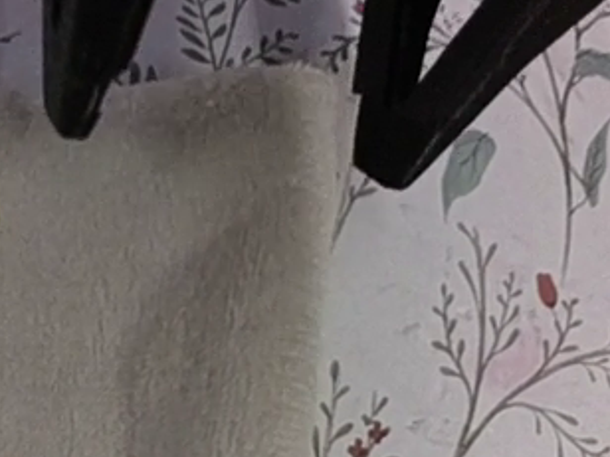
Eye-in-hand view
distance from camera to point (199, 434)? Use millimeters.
110 mm

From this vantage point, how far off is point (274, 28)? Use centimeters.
16.7 cm

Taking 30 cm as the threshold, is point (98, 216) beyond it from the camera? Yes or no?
No

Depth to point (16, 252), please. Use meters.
0.122 m

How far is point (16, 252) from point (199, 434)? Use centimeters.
5.0 cm

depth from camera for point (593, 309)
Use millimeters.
151 mm

